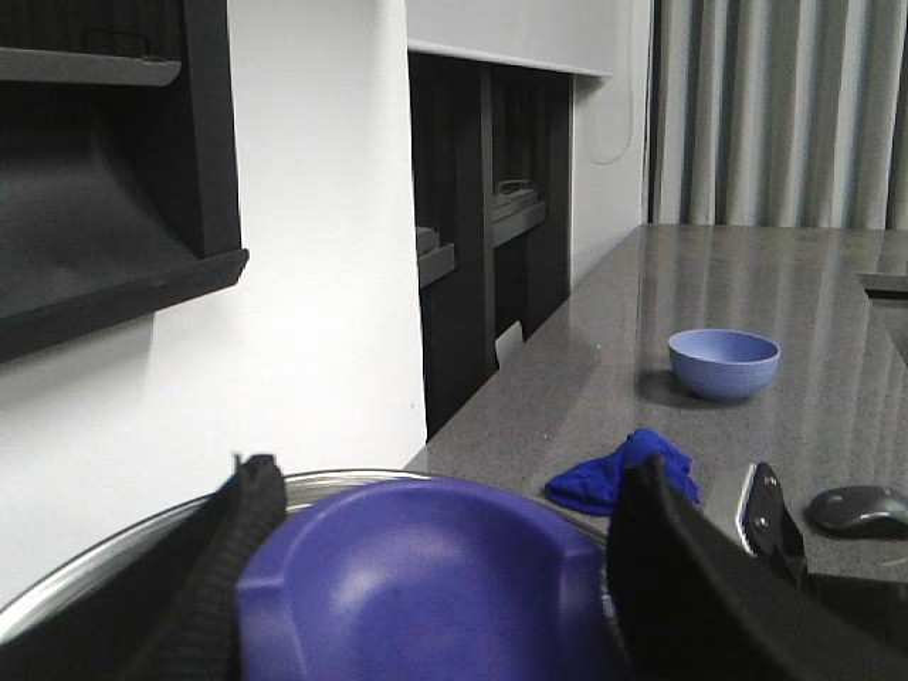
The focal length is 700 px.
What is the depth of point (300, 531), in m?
0.105
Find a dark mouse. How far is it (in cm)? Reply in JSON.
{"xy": [857, 507], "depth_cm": 68.3}
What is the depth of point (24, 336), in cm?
30.3
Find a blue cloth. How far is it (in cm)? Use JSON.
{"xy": [610, 474], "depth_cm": 77.2}
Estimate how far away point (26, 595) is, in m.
0.132
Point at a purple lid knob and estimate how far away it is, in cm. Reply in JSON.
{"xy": [426, 582], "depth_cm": 10.9}
